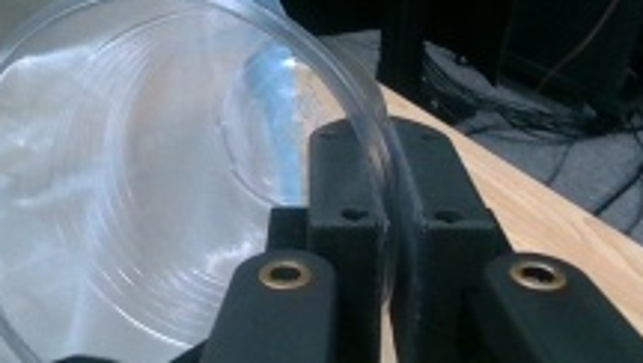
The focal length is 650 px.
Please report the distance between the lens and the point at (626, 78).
1.56 m
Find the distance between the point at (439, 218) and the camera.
0.08 m
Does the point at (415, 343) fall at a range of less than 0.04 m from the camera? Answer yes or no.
no
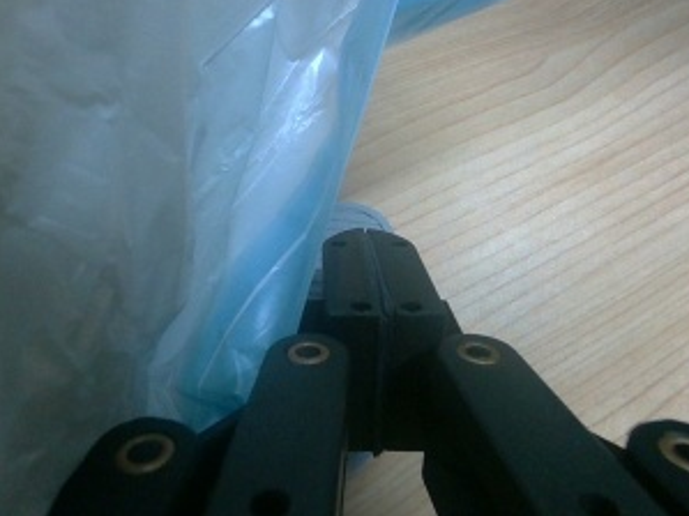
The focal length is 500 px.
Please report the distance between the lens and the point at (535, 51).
0.20 m
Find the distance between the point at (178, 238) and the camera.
0.12 m
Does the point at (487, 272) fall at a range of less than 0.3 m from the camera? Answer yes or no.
yes
